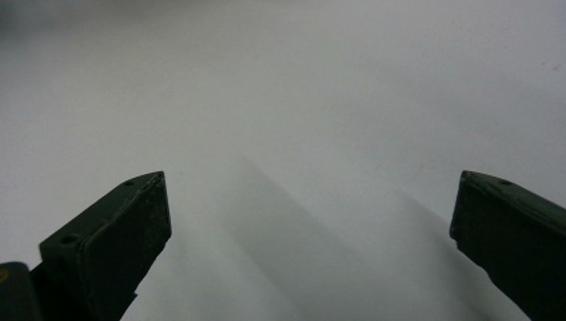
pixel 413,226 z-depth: 10.9 centimeters
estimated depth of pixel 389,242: 10.8 centimeters
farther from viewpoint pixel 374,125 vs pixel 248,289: Pixel 374,125
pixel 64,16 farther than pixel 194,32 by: 3.7 centimeters
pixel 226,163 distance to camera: 13.6 centimeters
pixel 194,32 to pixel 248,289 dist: 16.0 centimeters
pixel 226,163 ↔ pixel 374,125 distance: 7.1 centimeters
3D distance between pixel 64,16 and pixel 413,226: 28.3 centimeters
